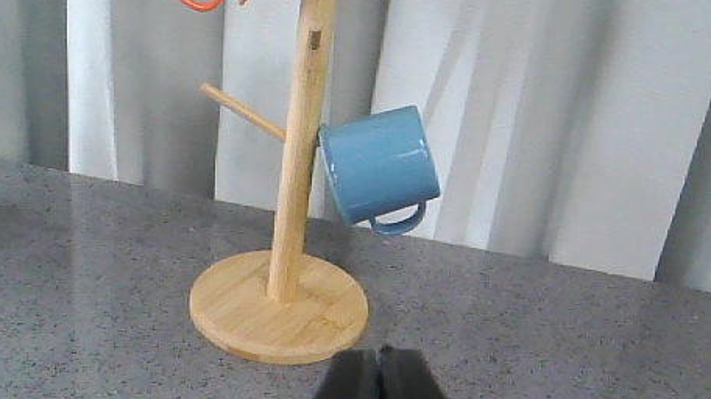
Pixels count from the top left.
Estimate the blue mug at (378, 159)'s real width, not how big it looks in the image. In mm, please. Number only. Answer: 68
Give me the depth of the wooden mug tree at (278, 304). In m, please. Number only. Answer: 0.557
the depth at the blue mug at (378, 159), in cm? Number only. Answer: 49.0
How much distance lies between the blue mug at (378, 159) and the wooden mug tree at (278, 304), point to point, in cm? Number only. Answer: 14.1
